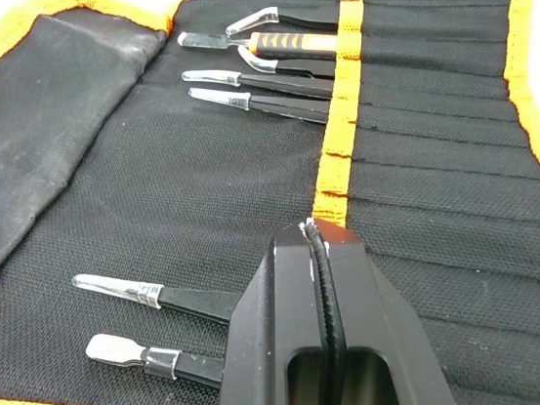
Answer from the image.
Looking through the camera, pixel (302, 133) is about 143 millimetres away.
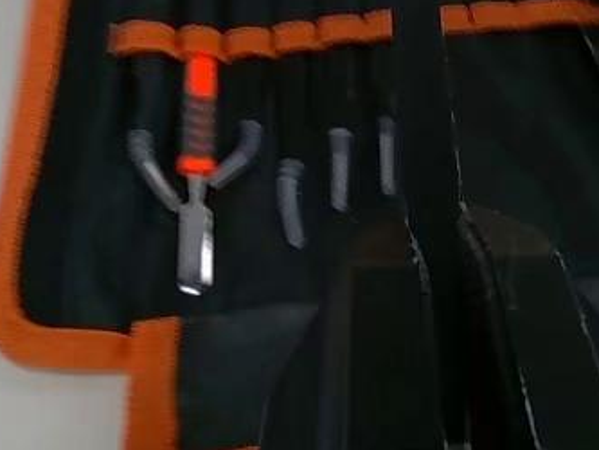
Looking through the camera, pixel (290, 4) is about 233 millimetres away.
